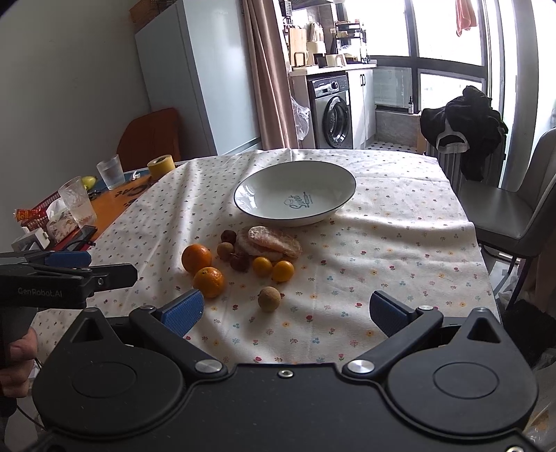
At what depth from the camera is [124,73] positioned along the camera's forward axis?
3.537 ft

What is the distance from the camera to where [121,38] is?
95.0 centimetres

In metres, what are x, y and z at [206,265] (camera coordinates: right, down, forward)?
(-0.105, 0.048, 0.333)

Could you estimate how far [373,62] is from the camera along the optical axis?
2.29 m

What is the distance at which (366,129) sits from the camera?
250.7 centimetres

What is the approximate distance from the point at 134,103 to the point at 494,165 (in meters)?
1.98

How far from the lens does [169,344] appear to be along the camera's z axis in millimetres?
65

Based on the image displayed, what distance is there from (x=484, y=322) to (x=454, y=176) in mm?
1359

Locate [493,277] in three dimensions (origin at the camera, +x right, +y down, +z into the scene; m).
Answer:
(1.184, 0.271, 1.102)

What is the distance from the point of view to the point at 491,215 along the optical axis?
0.80 m

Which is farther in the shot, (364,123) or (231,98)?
(364,123)

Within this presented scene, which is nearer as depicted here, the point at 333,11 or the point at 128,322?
the point at 128,322

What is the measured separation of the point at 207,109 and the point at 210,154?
24.0cm

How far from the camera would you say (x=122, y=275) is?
17.2 centimetres

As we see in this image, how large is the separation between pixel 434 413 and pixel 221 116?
1.31m

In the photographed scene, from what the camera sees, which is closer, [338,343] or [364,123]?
[338,343]

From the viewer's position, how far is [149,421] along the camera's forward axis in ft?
0.11

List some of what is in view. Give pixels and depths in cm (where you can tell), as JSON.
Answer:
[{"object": "grey chair", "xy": [513, 216]}, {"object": "white bowl", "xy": [294, 193], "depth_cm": 47.4}, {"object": "yellow tape roll", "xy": [160, 165], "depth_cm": 67.1}]
